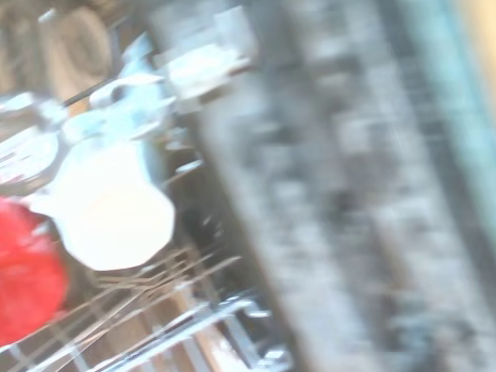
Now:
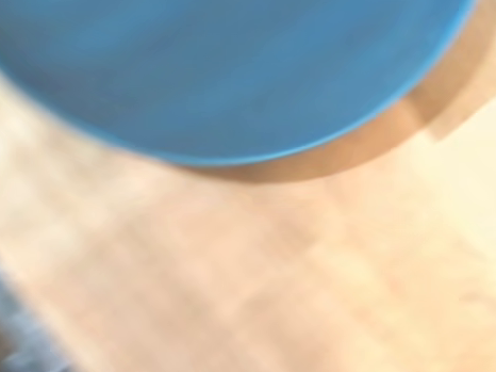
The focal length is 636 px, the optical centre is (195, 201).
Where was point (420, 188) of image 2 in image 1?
out of view
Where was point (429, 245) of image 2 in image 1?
out of view
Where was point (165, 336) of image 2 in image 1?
out of view
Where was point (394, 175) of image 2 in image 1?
out of view
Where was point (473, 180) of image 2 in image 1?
out of view
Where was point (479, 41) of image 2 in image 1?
out of view
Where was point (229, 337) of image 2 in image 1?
out of view
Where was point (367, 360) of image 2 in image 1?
out of view
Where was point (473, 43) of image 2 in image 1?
out of view
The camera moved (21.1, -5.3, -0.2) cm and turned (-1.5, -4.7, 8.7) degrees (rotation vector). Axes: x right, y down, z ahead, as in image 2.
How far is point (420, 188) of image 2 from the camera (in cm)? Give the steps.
Same point in image 1: out of view, so can't triangulate
Depth by eye ≈ 25.2 cm
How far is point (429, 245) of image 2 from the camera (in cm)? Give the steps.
Same point in image 1: out of view, so can't triangulate
Depth by eye ≈ 25.2 cm
